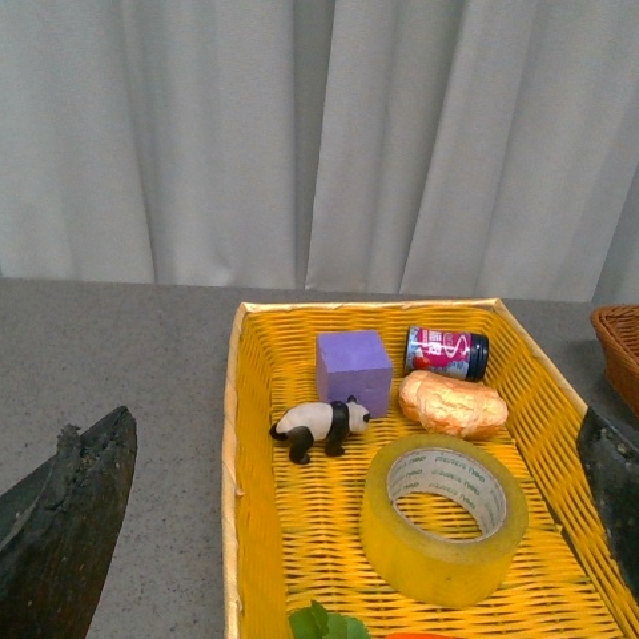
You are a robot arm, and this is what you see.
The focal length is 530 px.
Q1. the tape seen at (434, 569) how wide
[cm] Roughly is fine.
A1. 10 centimeters

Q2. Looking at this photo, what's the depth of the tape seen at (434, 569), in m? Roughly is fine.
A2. 0.33 meters

